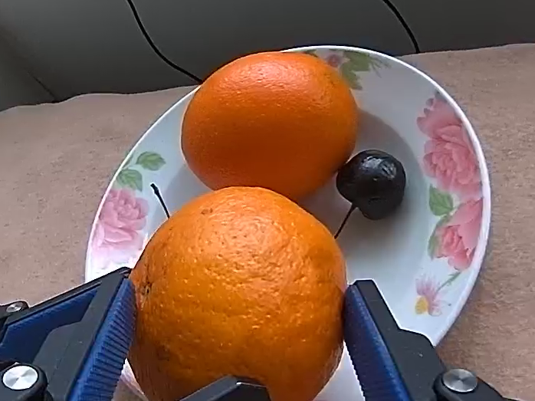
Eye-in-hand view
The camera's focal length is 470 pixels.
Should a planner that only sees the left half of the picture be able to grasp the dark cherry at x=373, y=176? no
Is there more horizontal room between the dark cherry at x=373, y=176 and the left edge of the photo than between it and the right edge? yes
